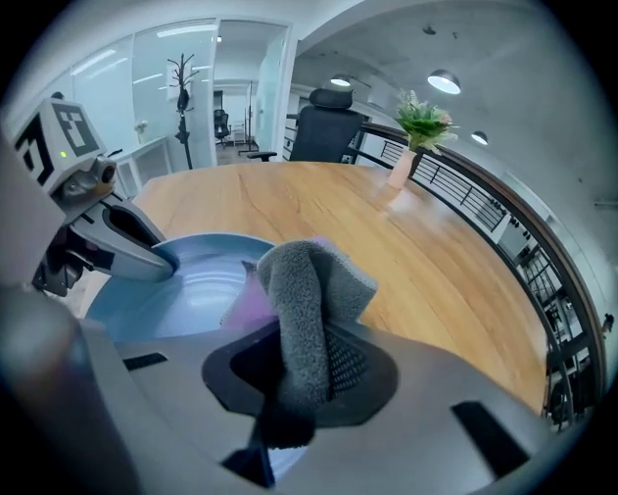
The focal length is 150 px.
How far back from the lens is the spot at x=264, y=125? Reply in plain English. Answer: It's about 225.6 centimetres away.
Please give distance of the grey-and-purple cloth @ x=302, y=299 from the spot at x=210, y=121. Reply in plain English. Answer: That's roughly 261.4 centimetres.
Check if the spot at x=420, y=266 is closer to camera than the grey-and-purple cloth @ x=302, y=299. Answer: No
